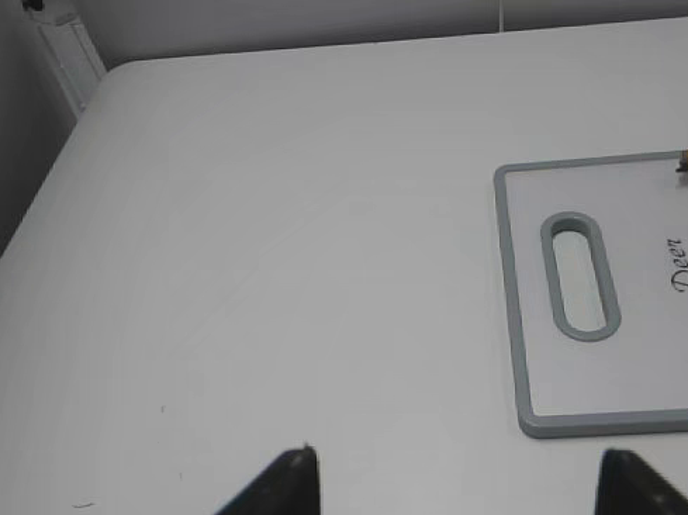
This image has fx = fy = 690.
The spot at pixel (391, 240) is 0cm above the table.
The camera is 34cm above the table.
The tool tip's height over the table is 23cm.
